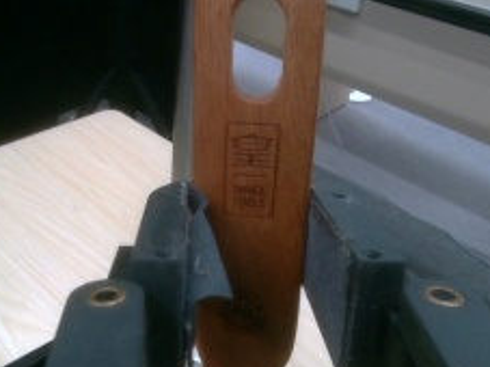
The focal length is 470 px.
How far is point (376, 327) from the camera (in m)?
0.075
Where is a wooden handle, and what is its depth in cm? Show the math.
Pixel: (251, 132)
Edges: (199, 185), (307, 190)
Size in the image = sqrt((307 - 199)^2 + (190 - 185)^2) = 108 px
Actual size ≈ 2.2 cm
Distance = focal length * actual size / size in the image = 470 * 2.2 / 108 = 9.6 cm
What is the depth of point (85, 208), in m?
0.589
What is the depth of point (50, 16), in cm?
141.3
